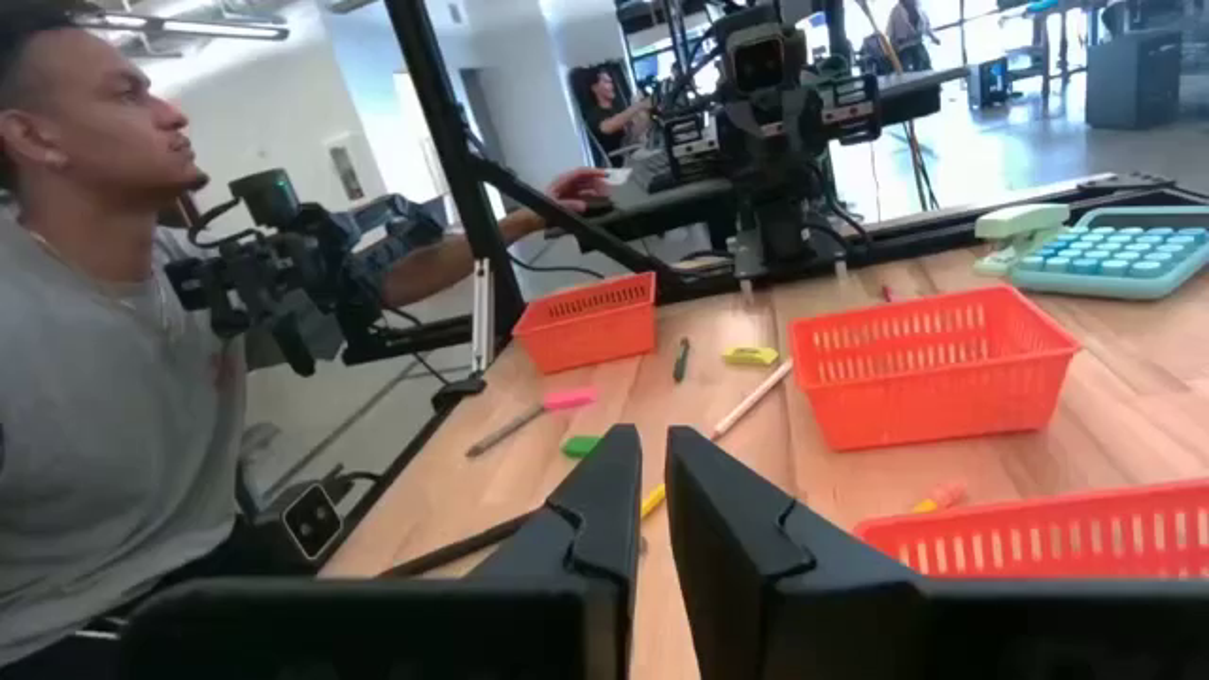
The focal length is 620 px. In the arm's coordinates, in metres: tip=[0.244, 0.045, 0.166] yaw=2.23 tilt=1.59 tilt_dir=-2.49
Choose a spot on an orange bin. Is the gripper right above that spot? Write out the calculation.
Orange bin: at (888, 380)
Where the gripper would land: below the image
Gap right in the image ≈ 0.131 m
Gap up in the image ≈ 0.235 m
Image right, in the arm's axes = (cos(yaw), sin(yaw)) = (cos(2.23), sin(2.23)) = (-0.612, 0.790)
Image up, in the arm's axes = (-sin(yaw), cos(yaw)) = (-0.790, -0.612)
Move = gap right × image right + gap up × image up = 0.131 × (-0.612, 0.790) + 0.235 × (-0.790, -0.612) = (-0.266, -0.040) m
Target = tip + move = (0.244, 0.045) + (-0.266, -0.040) = (-0.022, 0.005) m
Distance to move = √((-0.266)² + (-0.040)²) = 0.269 m
Lined up (within 0.02 m)? 0.269 ≥ 0.02, so no
